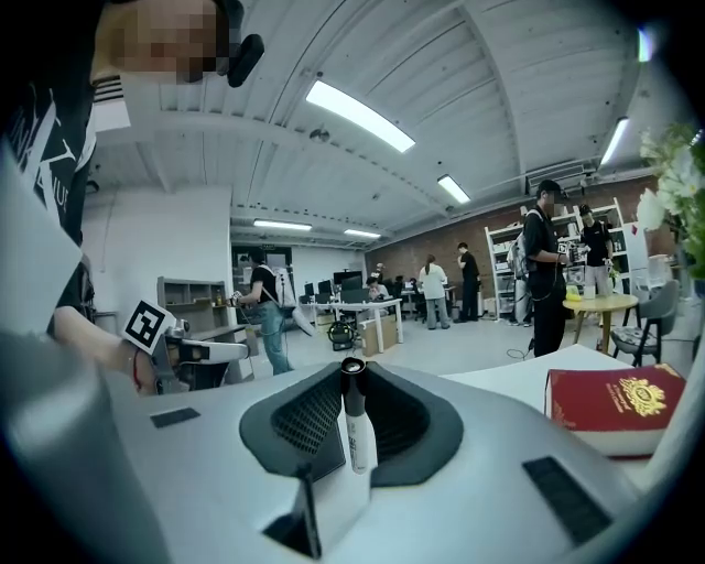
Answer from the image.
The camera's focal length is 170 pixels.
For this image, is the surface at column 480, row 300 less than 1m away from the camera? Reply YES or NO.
NO

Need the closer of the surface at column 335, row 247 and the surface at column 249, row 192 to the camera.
the surface at column 249, row 192

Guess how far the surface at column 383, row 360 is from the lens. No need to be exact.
about 2.1m

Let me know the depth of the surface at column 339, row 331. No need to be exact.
about 2.7m

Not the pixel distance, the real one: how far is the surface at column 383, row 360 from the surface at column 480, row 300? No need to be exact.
about 2.8m

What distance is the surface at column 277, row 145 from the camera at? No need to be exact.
about 1.6m

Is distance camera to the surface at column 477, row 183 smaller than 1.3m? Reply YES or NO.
NO

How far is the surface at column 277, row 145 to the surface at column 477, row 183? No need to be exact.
about 3.7m

